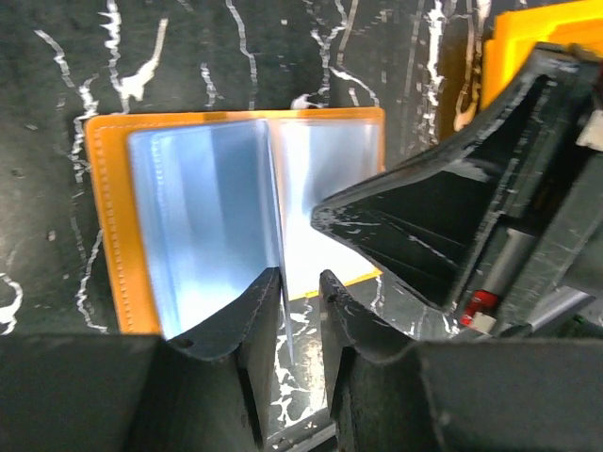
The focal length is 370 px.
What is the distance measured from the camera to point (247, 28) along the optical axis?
165 millimetres

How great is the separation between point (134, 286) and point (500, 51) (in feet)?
0.793

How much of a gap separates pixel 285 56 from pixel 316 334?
0.160 m

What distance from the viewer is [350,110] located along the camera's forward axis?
7.94 inches

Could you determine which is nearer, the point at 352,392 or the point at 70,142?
the point at 352,392

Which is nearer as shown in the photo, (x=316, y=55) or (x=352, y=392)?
(x=352, y=392)

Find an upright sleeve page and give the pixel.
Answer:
[274, 198]

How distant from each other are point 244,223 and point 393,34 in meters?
0.138

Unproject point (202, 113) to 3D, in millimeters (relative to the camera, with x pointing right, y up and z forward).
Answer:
(-45, 51, 162)

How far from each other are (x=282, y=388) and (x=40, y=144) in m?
0.181

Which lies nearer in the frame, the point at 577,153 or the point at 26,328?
the point at 577,153

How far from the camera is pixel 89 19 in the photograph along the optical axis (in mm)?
135

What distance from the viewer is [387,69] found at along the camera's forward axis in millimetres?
212

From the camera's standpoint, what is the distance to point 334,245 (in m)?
0.210

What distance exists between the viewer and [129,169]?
15.0 cm

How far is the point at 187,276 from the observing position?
0.171 meters

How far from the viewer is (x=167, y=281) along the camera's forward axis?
0.548ft

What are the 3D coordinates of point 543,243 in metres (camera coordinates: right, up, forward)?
(0.076, -0.004, 0.114)
